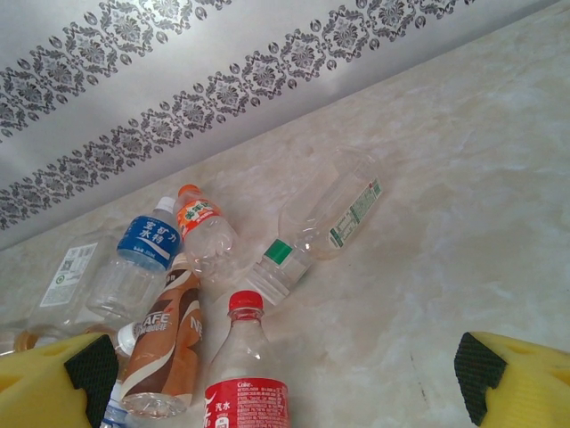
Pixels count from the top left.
Pushing the red-capped cola bottle at (248, 392) to the orange-label bottle at (200, 223) moves it, in depth from the camera, farther
In image terms, to be aligned with the gripper, the blue-label bottle at (143, 251) must travel to the right.
With respect to the orange-label bottle at (200, 223), the fingertips show up on the right side of the frame.
The red-capped cola bottle at (248, 392) is the target; the vertical direction the blue-label bottle at (143, 251) needs to travel in the image is down.
